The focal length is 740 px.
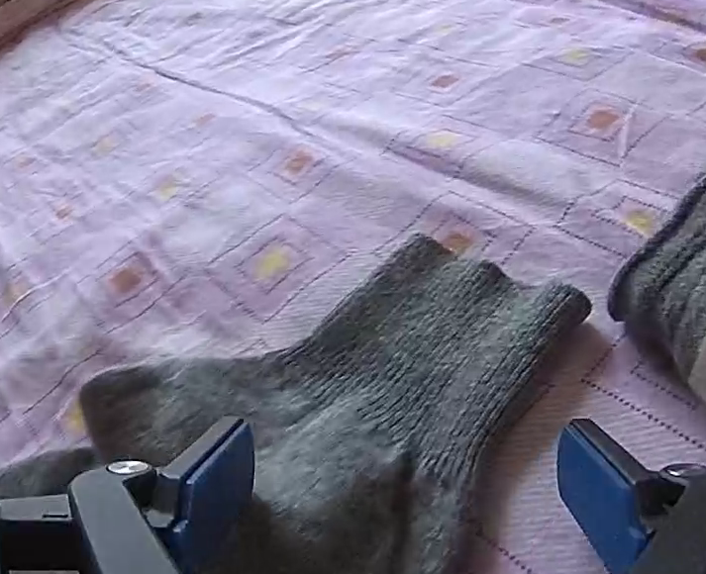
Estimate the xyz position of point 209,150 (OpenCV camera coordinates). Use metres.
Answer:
(-0.062, -0.058, 0.311)

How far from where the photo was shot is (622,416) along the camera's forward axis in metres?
0.16

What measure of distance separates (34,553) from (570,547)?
0.339 feet

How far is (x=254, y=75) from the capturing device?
14.36 inches

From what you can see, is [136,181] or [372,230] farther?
[136,181]

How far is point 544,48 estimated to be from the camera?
0.30m

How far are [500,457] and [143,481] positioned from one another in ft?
0.29

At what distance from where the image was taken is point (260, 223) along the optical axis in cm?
25.7

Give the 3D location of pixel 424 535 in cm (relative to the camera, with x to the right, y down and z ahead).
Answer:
(1.4, 5.3, 14.9)

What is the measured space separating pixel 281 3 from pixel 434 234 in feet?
0.92

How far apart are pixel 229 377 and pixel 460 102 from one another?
0.499ft

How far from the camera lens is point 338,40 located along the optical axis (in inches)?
14.63

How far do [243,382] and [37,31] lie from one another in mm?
519

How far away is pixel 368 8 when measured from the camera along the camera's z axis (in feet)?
1.30

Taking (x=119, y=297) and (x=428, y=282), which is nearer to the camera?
(x=428, y=282)

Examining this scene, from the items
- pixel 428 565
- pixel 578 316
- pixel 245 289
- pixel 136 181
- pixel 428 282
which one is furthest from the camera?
pixel 136 181

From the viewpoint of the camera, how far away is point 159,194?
0.971ft

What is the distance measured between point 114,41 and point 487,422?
1.402 feet

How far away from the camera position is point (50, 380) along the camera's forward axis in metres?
0.23

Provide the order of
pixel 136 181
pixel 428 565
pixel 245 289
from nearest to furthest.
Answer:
pixel 428 565 → pixel 245 289 → pixel 136 181

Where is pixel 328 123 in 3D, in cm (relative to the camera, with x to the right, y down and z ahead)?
(-1.1, -6.7, 29.8)

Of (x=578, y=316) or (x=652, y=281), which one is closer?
(x=652, y=281)

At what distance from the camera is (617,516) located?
98mm
